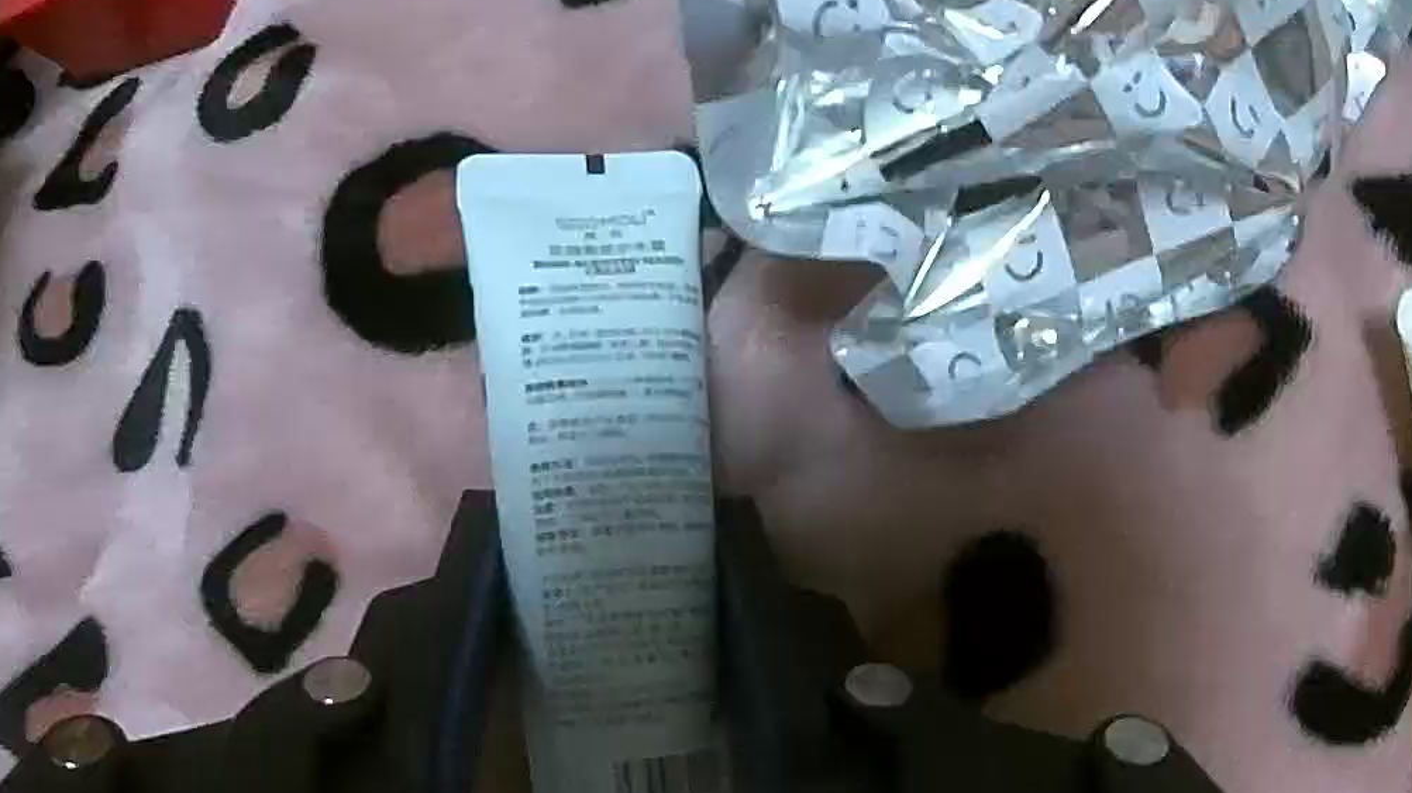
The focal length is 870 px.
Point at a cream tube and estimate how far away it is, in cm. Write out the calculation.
Position in the image: (577, 245)
Edges: (498, 516), (712, 507)
Apparent span = √((712 - 498)² + (516 - 507)²) = 214 px
True span ≈ 2.7 cm
Depth = focal length × true span / apparent span = 870 × 2.7 / 214 = 11.0 cm
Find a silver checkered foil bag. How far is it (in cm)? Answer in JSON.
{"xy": [1070, 104], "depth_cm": 8.3}
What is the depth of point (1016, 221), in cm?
9.5
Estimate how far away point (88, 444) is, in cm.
14.0
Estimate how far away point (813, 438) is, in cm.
10.9
